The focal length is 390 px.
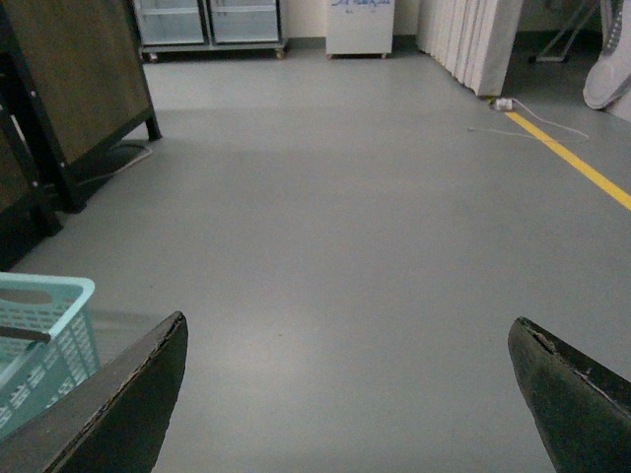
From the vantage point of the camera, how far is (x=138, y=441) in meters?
0.077

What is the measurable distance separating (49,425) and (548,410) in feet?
0.317

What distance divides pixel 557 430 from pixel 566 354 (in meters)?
0.016

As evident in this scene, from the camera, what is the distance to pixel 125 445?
0.073 meters

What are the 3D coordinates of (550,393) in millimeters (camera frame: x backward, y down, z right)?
(-84, 33, 51)

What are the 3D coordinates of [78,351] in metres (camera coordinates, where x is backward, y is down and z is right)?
(-0.600, 0.170, -0.367)

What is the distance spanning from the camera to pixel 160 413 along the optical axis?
8.4cm

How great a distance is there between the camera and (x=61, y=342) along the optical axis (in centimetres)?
57.2

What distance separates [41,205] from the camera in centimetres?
110.0

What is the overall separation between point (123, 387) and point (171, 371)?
0.055 feet

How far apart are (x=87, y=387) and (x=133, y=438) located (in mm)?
14

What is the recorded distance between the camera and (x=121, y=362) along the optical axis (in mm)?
77

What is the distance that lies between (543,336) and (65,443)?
0.094m

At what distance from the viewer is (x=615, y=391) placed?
2.81 inches

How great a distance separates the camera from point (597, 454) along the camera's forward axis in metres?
0.073

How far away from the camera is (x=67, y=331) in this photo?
1.899ft

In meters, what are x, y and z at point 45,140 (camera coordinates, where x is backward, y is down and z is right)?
(-1.102, -0.286, -0.766)
